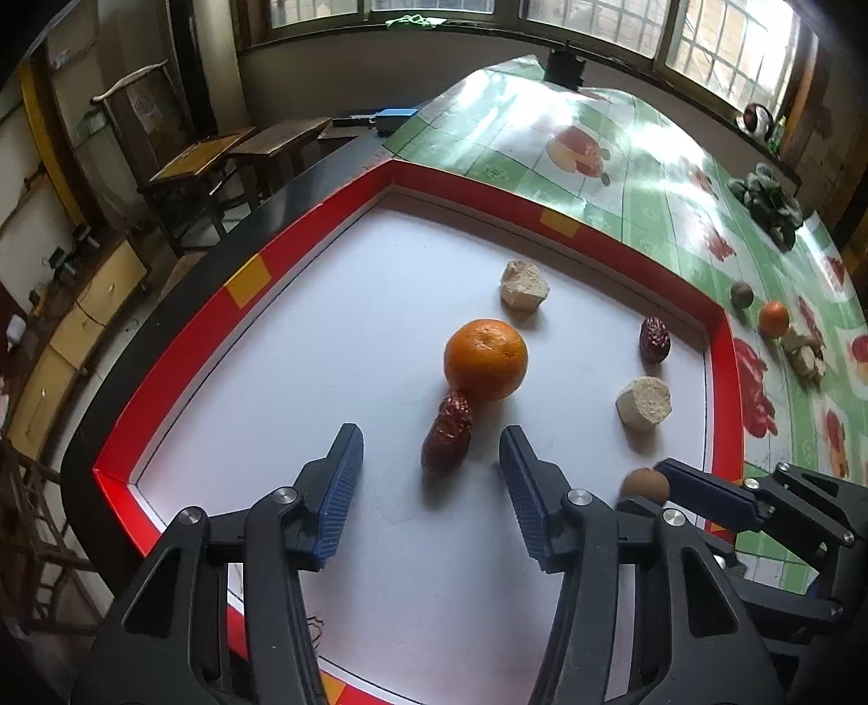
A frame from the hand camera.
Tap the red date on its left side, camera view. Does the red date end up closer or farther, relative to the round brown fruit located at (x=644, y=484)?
closer
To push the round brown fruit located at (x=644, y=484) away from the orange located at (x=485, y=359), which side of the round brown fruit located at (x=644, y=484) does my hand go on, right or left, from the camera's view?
left
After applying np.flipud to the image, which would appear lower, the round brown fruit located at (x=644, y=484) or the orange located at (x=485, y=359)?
the orange
